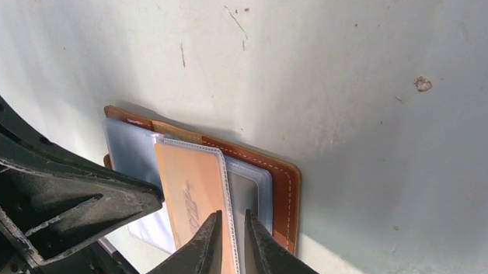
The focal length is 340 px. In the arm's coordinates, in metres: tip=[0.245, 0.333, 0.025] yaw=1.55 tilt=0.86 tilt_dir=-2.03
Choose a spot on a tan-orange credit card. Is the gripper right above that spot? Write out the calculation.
Tan-orange credit card: at (191, 168)
Going straight down, the gripper lands at: (257, 205)
Error right in the image ≈ -0.038 m
Error up in the image ≈ 0.007 m
Image right, in the arm's axes = (cos(yaw), sin(yaw)) = (cos(1.55), sin(1.55)) = (0.021, 1.000)
Image up, in the arm's axes = (-sin(yaw), cos(yaw)) = (-1.000, 0.021)
Move = error right × image right + error up × image up = -0.038 × (0.021, 1.000) + 0.007 × (-1.000, 0.021) = (-0.008, -0.038) m
Target = tip + move = (0.245, 0.333) + (-0.008, -0.038) = (0.237, 0.295) m
Length of the move = √((-0.008)² + (-0.038)²) = 0.039 m
Lined up (within 0.02 m)? 0.039 ≥ 0.02, so no
